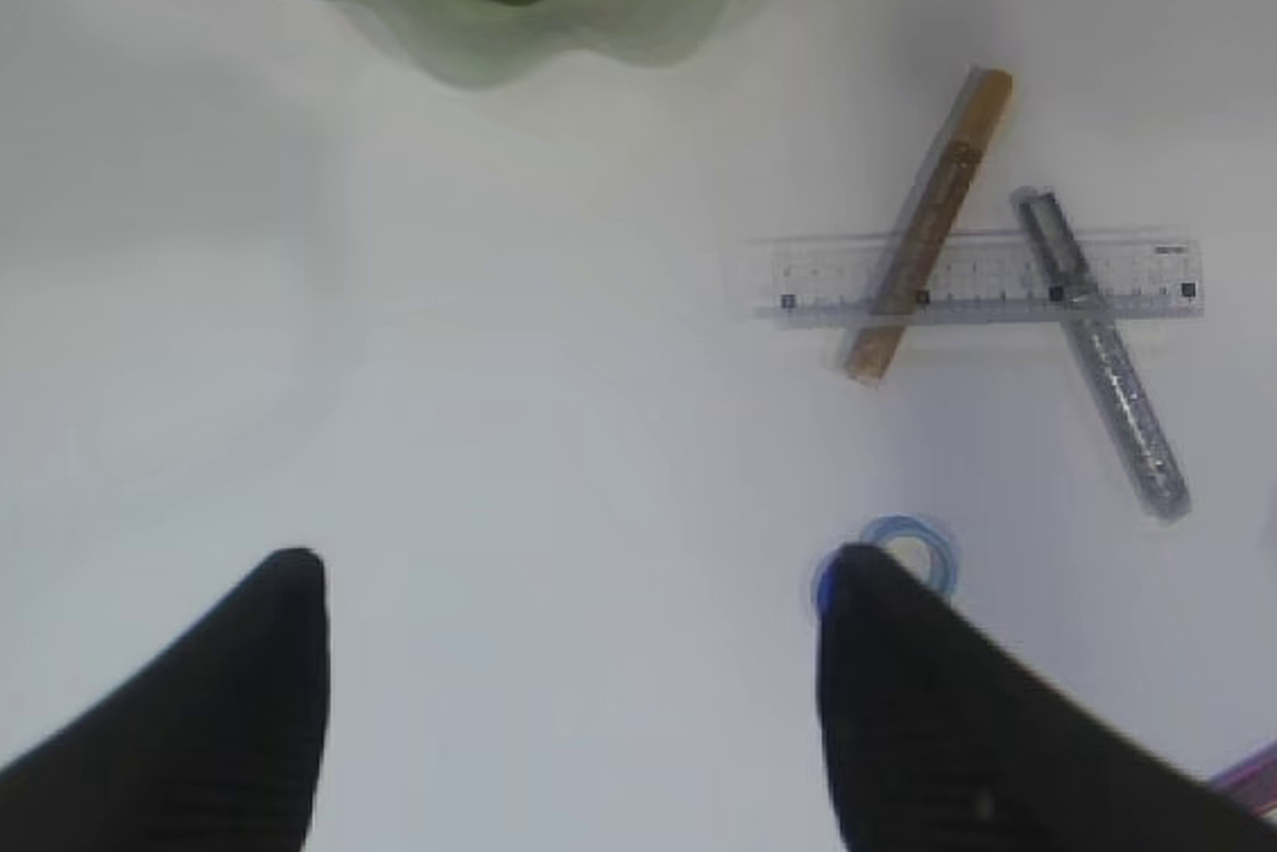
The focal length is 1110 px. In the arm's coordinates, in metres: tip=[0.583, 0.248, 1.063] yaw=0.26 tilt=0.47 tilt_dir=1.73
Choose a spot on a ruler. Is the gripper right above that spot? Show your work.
Ruler: pixel (983, 270)
Going straight down, the gripper lands at: (520, 495)
Offset right in the picture ≈ 0.174 m
Offset up in the picture ≈ 0.087 m
Picture right, in the arm's axes = (cos(yaw), sin(yaw)) = (cos(0.26), sin(0.26)) = (0.966, 0.257)
Picture up, in the arm's axes = (-sin(yaw), cos(yaw)) = (-0.257, 0.966)
Move = offset right × picture right + offset up × picture up = 0.174 × (0.966, 0.257) + 0.087 × (-0.257, 0.966) = (0.146, 0.129) m
Goal = tip + move = (0.583, 0.248) + (0.146, 0.129) = (0.729, 0.377) m
Length of the move = √(0.146² + 0.129²) = 0.195 m
Lined up (within 0.02 m)? 0.195 ≥ 0.02, so no
